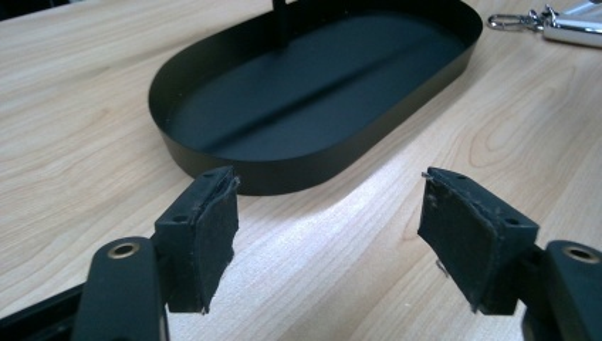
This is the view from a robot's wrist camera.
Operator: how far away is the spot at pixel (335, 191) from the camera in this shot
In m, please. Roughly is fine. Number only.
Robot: 0.18
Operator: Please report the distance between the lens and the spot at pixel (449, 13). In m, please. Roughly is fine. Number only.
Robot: 0.30
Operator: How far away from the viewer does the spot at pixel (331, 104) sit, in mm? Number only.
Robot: 235
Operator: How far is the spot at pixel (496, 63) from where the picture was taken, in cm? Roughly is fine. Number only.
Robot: 28
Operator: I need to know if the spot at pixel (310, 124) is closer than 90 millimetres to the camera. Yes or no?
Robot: No.
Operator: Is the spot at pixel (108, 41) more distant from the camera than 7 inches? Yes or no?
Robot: Yes.
